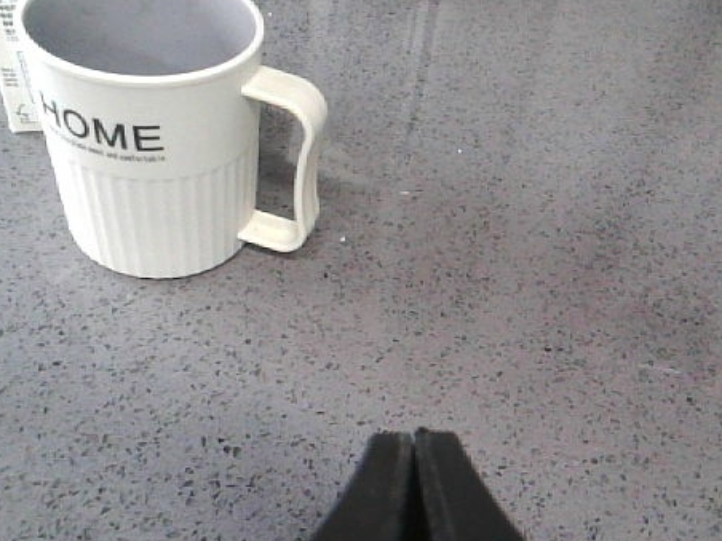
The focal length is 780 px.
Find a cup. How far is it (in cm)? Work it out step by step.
Pixel: (150, 83)
Edge pixels: (47, 141), (305, 81)
Size in the image = √((305 - 47)² + (141 - 81)²) = 265 px
True size ≈ 9.3 cm
Distance = focal length × true size / size in the image = 780 × 9.3 / 265 = 27.4 cm
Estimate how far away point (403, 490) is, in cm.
9.3
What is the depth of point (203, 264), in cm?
32.0
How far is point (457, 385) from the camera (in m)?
0.305
